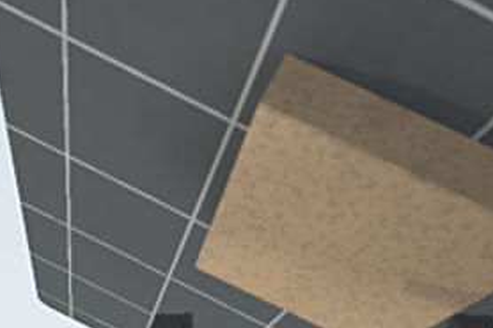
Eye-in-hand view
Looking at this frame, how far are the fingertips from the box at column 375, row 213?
2.9 cm.
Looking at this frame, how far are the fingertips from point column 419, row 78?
6.1 cm.
